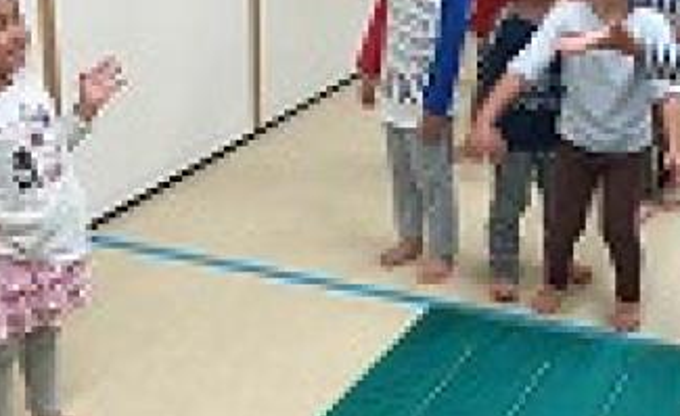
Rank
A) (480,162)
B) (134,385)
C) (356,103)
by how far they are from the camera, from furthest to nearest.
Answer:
(356,103), (480,162), (134,385)

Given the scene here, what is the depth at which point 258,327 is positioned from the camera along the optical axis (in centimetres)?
357

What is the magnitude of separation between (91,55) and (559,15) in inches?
60.6

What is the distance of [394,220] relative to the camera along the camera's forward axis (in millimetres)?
4364

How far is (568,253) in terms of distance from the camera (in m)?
3.70

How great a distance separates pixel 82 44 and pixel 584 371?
6.05 feet

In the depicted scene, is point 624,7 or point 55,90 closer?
point 624,7

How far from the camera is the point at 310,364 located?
11.0 ft

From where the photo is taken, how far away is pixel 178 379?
3300mm

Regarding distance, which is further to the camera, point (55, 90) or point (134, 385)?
point (55, 90)

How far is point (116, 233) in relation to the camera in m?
4.26

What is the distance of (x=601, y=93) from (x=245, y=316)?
1.13 m

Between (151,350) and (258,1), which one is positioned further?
(258,1)

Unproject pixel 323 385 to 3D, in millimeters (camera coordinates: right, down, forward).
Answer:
(-39, 433, 3234)

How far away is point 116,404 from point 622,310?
54.1 inches

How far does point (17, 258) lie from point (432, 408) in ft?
3.25

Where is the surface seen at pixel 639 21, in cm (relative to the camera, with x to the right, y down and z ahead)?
(54, -34, 235)

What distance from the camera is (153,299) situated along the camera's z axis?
3.75 meters

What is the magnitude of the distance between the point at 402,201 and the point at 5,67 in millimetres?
1551

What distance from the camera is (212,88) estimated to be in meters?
4.84

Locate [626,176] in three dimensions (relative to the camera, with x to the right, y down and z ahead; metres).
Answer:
(0.76, -0.08, 3.46)

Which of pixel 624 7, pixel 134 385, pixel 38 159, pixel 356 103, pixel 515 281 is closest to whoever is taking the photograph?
pixel 624 7

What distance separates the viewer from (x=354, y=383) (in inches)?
127
